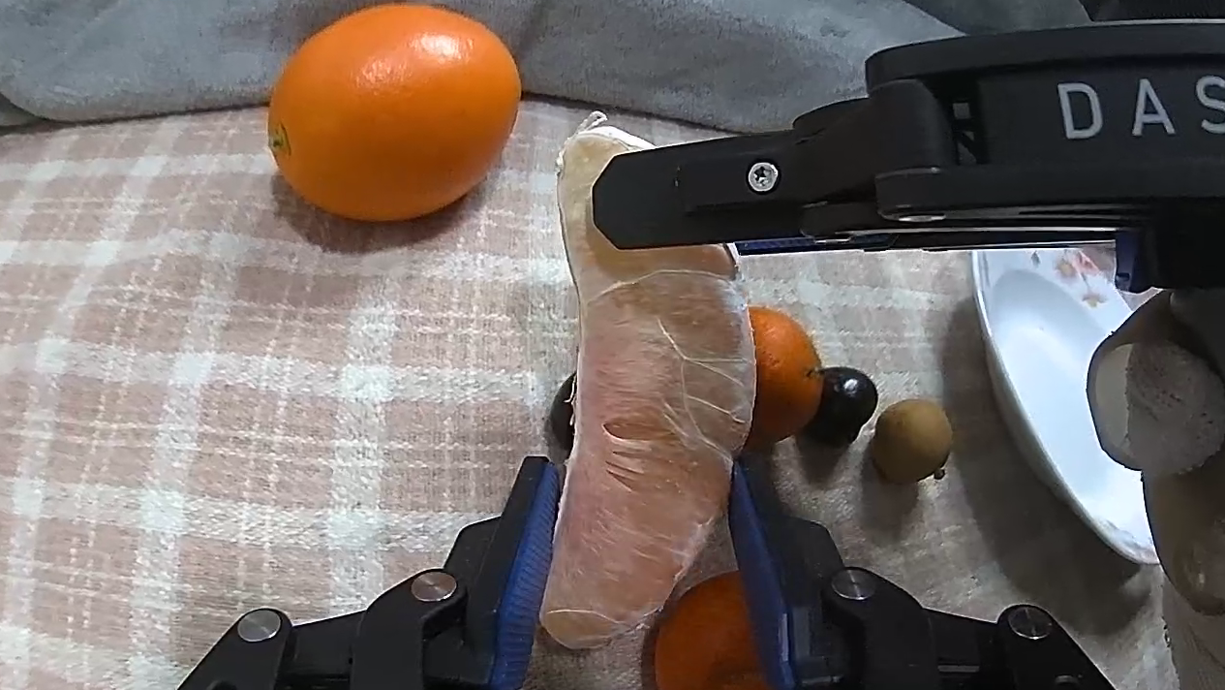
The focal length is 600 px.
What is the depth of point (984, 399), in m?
0.220
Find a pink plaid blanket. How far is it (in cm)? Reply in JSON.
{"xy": [171, 305], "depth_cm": 12.7}
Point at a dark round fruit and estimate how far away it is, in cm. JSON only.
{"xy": [843, 401], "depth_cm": 17.0}
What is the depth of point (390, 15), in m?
0.138
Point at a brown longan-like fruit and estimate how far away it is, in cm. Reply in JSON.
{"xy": [912, 440], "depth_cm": 16.4}
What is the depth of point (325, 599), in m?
0.107
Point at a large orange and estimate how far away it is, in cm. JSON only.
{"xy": [393, 111], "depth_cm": 13.4}
